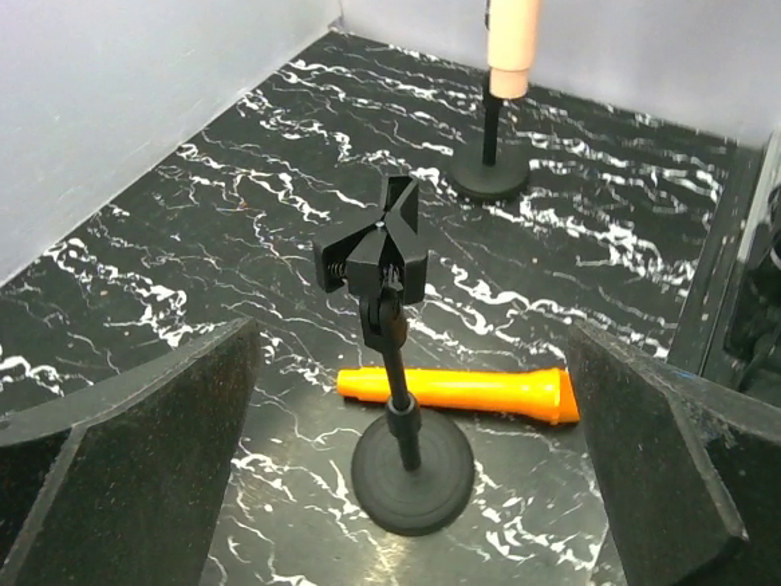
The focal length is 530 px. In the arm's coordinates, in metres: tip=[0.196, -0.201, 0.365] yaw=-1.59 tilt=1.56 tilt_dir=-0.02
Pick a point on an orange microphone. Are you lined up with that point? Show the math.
Orange microphone: pixel (540, 394)
Spot straight below the gripper: (430, 566)
Offset right in the image ≈ 0.099 m
Offset up in the image ≈ 0.127 m
Image right, in the arm's axes = (cos(yaw), sin(yaw)) = (cos(-1.59), sin(-1.59)) = (-0.019, -1.000)
Image up, in the arm's axes = (-sin(yaw), cos(yaw)) = (1.000, -0.019)
Move = offset right × image right + offset up × image up = 0.099 × (-0.019, -1.000) + 0.127 × (1.000, -0.019) = (0.125, -0.101) m
New position = tip + move = (0.196, -0.201) + (0.125, -0.101) = (0.321, -0.302) m
Distance to move = √(0.125² + (-0.101)²) = 0.161 m
Lined up (within 0.02 m)? 0.161 ≥ 0.02, so no
